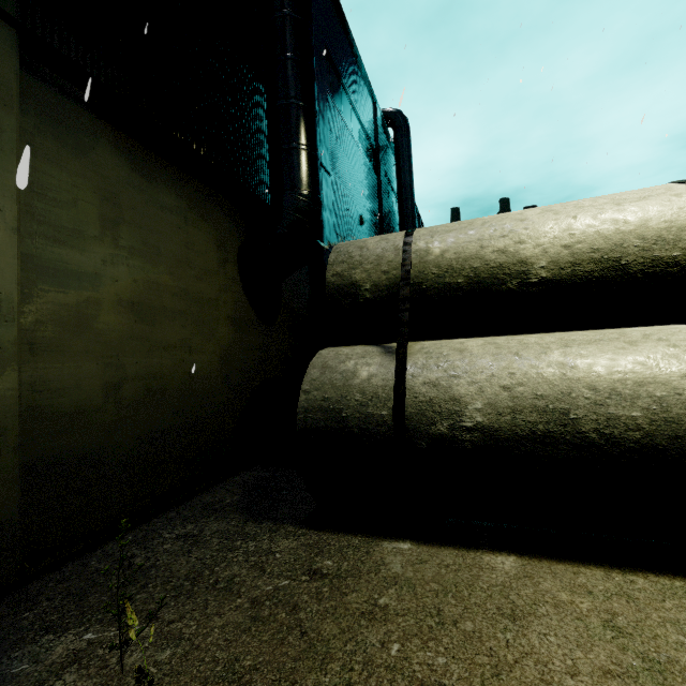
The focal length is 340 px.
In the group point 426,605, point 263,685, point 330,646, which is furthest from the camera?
point 426,605

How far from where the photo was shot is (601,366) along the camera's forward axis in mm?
3062

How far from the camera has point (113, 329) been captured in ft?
13.5

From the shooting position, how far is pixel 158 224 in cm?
481

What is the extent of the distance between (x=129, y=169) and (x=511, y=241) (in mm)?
4913

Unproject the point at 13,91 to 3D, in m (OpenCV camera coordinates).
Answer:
(-3.03, -2.31, 3.16)

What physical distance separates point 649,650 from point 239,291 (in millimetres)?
6422

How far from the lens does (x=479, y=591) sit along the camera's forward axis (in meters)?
2.60

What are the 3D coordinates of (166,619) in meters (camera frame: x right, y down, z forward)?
(-1.27, 1.99, 2.47)

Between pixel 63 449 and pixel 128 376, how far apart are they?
3.31 feet

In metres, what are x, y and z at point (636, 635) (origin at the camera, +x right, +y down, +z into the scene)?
(1.82, 1.82, 2.13)

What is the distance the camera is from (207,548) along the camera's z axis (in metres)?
3.41

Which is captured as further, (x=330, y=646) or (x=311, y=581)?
(x=311, y=581)

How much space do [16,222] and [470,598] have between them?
16.2 ft

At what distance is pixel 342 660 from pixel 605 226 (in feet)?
15.2

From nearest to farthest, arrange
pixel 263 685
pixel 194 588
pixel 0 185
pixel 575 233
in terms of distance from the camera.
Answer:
pixel 263 685, pixel 194 588, pixel 0 185, pixel 575 233

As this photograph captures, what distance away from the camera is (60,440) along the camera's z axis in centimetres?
352

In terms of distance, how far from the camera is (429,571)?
2859 mm

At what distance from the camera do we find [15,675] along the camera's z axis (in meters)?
2.07

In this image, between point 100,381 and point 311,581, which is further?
point 100,381

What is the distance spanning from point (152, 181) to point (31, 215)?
174 cm

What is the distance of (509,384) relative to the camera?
322 centimetres
